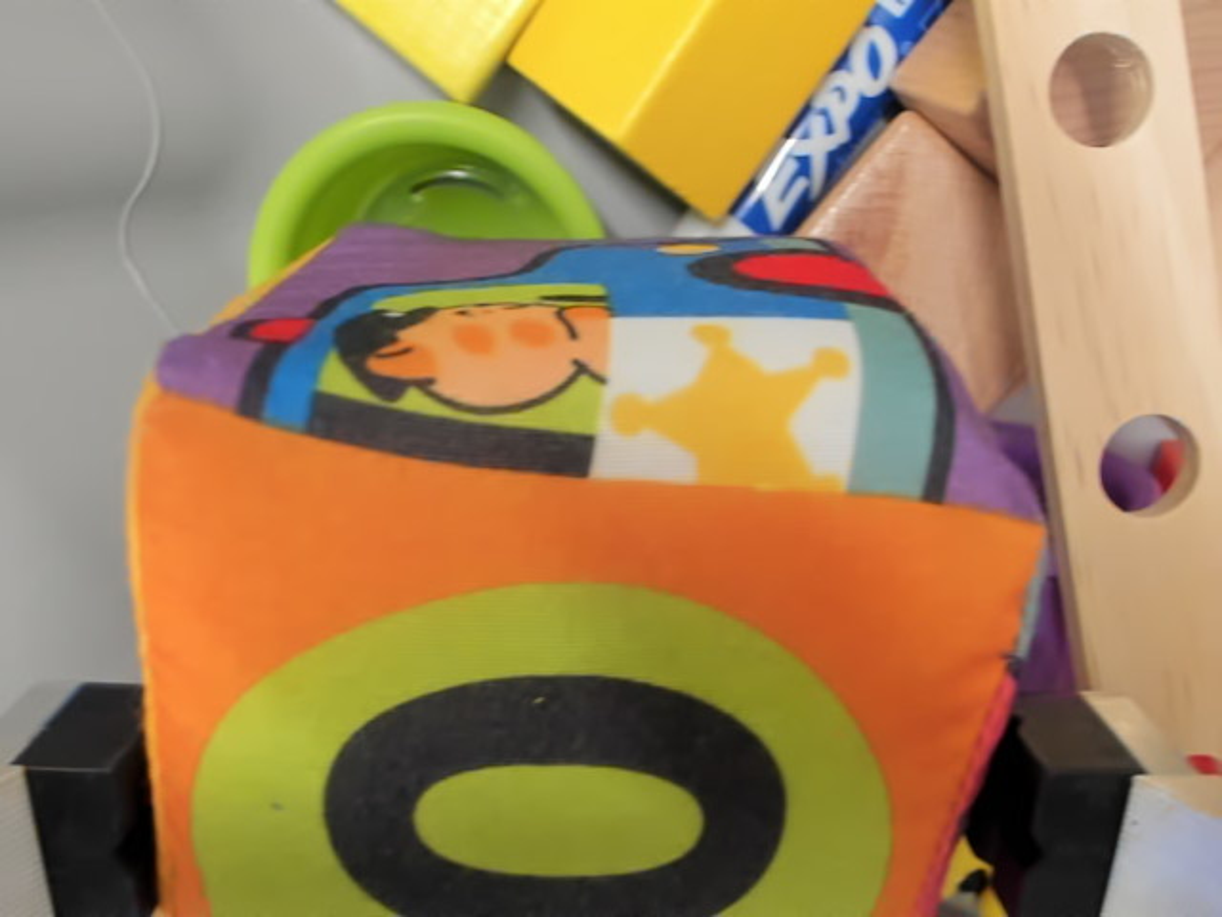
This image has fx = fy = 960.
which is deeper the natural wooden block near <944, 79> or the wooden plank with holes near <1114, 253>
natural wooden block
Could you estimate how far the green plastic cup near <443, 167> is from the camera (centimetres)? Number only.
16.4
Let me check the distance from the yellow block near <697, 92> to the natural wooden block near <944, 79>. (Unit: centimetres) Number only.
3.9
